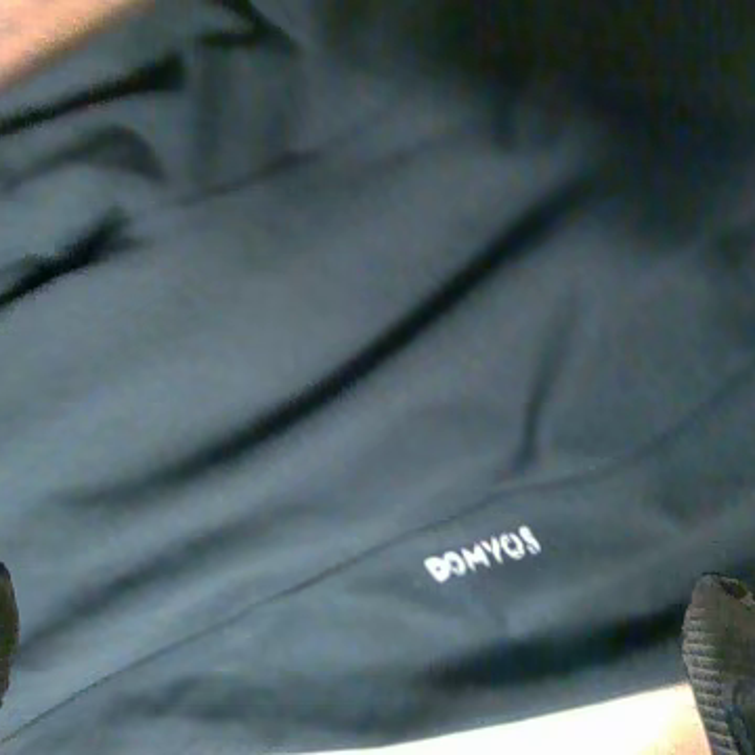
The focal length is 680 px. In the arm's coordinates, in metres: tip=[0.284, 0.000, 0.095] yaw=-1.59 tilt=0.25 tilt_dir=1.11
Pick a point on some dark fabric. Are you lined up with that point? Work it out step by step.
Dark fabric: at (386, 294)
Where the gripper would land: (438, 379)
Offset right in the image ≈ -0.015 m
Offset up in the image ≈ 0.025 m
Image right, in the arm's axes = (cos(yaw), sin(yaw)) = (cos(-1.59), sin(-1.59)) = (-0.019, -1.000)
Image up, in the arm's axes = (-sin(yaw), cos(yaw)) = (1.000, -0.019)
Move = offset right * image right + offset up * image up = -0.015 * (-0.019, -1.000) + 0.025 * (1.000, -0.019) = (0.025, 0.015) m
Target = tip + move = (0.284, 0.000) + (0.025, 0.015) = (0.309, 0.015) m
Distance to move = sqrt(0.025^2 + 0.015^2) = 0.029 m
Lined up (within 0.02 m)? 0.029 >= 0.02, so no
